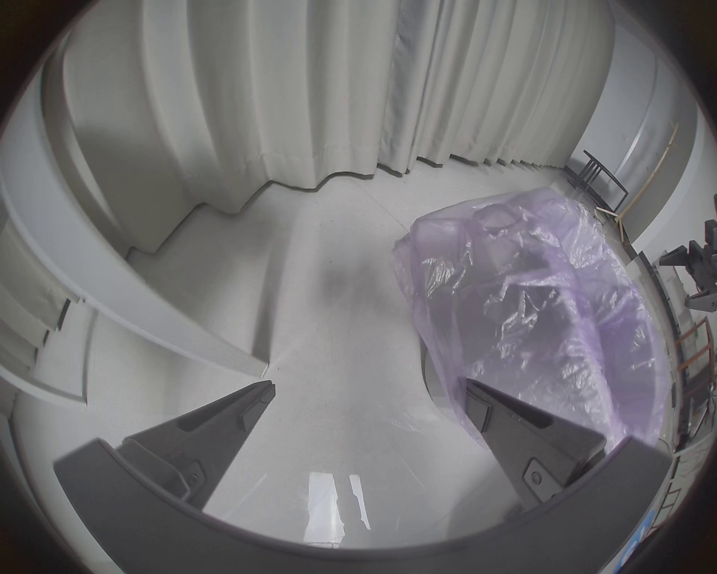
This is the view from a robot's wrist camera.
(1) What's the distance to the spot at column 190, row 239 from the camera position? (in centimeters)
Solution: About 36 cm.
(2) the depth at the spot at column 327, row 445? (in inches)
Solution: Around 8 in.
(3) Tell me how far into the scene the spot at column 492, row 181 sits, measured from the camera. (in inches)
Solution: 27 in or so.
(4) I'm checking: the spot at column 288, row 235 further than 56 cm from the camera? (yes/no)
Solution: No
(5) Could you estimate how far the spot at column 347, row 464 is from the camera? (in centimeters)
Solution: It's about 20 cm away.
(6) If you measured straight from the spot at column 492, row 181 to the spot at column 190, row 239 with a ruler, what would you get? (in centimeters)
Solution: 110 cm
